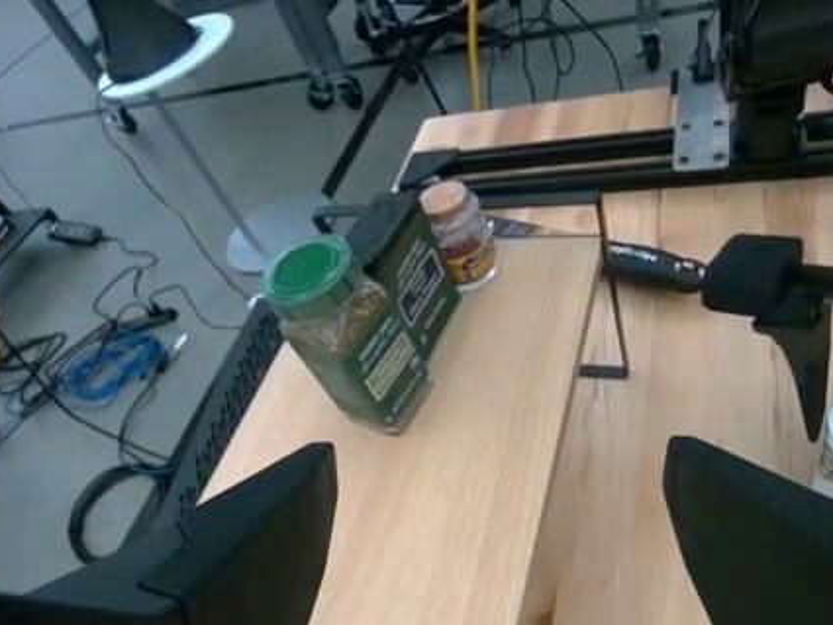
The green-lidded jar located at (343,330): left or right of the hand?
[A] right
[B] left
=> B
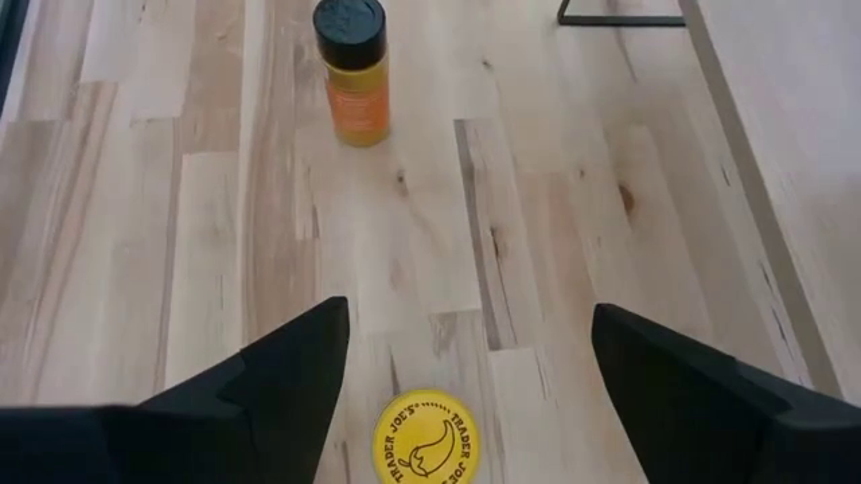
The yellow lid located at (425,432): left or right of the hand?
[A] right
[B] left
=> B
